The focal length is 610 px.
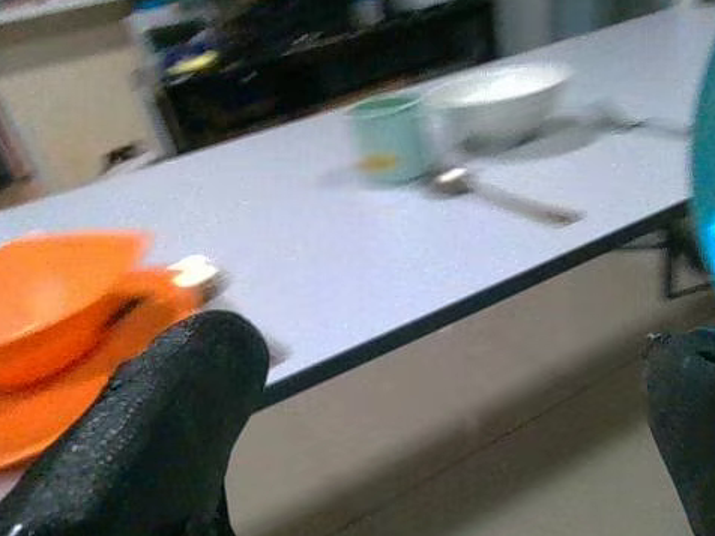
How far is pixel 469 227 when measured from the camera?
50.2 centimetres

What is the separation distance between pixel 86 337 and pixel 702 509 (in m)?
0.376

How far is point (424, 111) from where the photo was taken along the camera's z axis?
60.2 centimetres

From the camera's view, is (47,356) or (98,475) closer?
(98,475)

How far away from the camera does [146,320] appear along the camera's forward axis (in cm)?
42.8

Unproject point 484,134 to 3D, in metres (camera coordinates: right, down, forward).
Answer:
(0.135, -0.141, 0.648)

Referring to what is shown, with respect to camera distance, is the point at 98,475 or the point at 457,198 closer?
the point at 98,475

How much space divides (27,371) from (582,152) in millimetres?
509

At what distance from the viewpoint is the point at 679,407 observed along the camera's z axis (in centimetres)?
8.4

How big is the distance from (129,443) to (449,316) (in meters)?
0.357

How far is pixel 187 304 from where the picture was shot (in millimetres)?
435

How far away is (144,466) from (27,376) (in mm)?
348

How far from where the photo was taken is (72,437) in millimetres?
64

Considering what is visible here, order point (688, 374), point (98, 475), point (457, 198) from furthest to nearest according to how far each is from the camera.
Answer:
point (457, 198)
point (688, 374)
point (98, 475)

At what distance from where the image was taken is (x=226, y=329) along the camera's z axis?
0.091m

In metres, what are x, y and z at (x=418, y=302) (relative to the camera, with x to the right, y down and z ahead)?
(0.042, 0.024, 0.415)

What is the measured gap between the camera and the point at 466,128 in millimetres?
658

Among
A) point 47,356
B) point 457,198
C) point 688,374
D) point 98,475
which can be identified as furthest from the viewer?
point 457,198

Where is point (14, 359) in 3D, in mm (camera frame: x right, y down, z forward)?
(-190, 51, 348)

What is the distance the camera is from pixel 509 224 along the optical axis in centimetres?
49.3

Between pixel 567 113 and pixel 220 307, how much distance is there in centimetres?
48.5

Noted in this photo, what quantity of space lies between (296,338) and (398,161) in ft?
0.877
